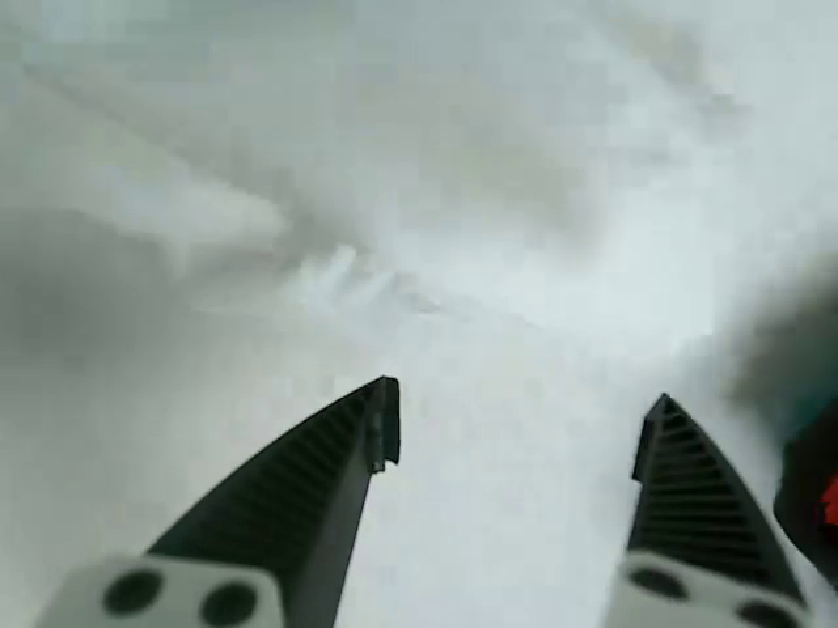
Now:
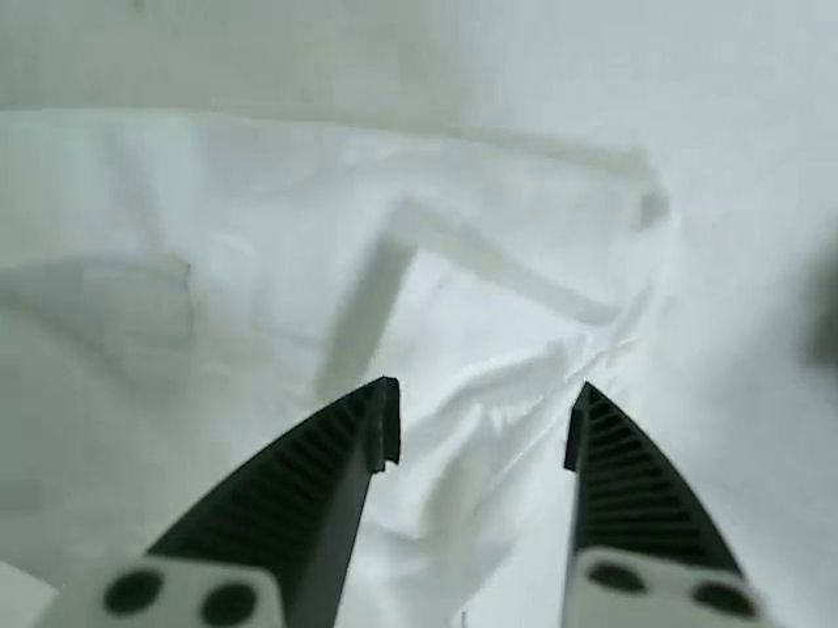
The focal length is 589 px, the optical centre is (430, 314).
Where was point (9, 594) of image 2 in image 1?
out of view
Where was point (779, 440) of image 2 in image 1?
hidden
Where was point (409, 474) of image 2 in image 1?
hidden
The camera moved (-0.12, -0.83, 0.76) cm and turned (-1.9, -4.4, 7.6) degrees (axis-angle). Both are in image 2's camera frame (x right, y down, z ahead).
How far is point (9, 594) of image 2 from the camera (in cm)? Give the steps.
Same point in image 1: out of view, so can't triangulate
Depth ≈ 23.0 cm
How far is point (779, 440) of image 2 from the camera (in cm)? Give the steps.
Same point in image 1: hidden, so can't triangulate
Depth ≈ 19.4 cm
